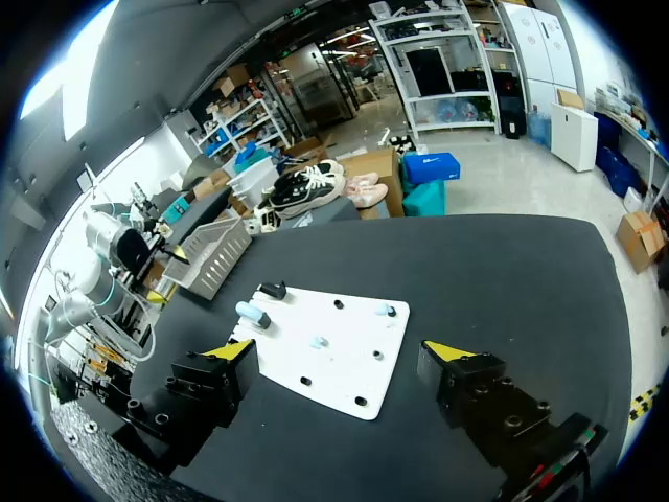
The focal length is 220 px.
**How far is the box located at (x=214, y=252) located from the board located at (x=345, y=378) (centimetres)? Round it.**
around 44 centimetres

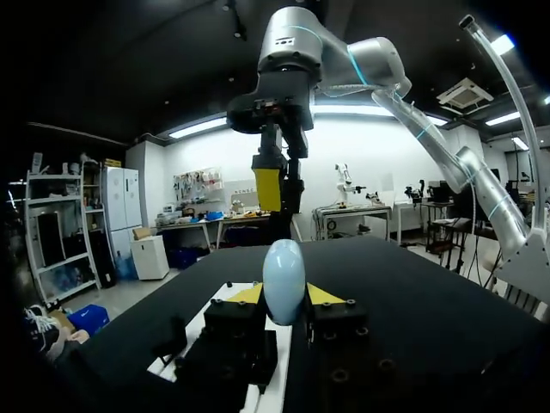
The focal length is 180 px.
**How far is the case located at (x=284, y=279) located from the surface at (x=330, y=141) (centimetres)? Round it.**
around 333 centimetres

